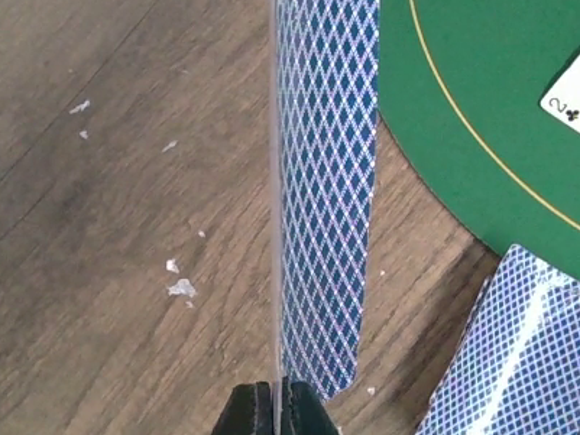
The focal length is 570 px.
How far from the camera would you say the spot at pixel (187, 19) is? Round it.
36 centimetres.
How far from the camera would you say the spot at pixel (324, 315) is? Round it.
11 centimetres.
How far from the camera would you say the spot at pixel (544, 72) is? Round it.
30 centimetres.
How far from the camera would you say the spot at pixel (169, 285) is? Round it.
32 centimetres.
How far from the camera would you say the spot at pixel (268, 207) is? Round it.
32 centimetres.
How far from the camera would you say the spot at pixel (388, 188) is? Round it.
31 centimetres.
